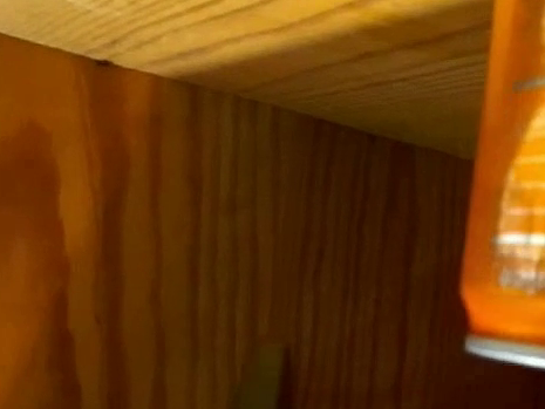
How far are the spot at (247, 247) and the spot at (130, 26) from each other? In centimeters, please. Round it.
Roughly 17 cm
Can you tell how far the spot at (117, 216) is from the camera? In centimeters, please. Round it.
Roughly 45 cm
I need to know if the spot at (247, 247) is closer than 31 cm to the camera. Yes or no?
No
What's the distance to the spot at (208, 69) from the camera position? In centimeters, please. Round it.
Roughly 42 cm
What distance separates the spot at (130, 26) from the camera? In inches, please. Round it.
Roughly 14 in
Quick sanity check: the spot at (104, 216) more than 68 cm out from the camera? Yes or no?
No
